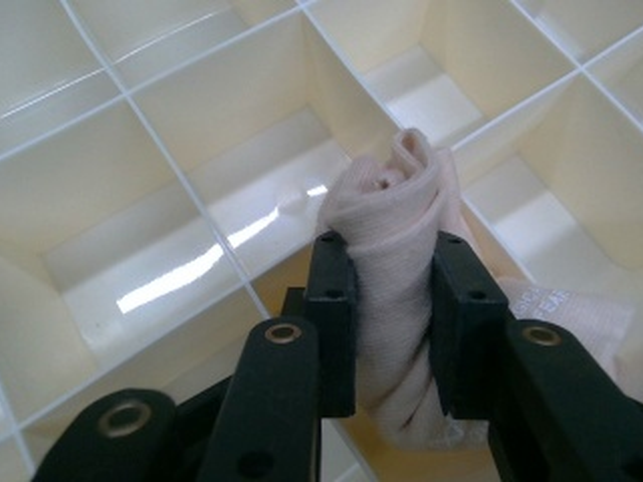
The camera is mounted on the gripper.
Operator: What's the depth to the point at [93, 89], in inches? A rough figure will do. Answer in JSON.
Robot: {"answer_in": 7}
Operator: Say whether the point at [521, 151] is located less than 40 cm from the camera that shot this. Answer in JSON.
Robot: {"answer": true}
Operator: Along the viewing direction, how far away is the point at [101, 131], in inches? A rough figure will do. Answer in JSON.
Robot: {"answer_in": 5}
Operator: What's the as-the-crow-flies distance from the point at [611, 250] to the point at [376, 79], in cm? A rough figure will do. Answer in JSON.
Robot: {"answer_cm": 11}
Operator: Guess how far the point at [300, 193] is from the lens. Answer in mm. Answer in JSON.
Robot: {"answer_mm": 166}
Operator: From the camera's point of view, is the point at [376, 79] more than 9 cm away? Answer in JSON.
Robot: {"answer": true}
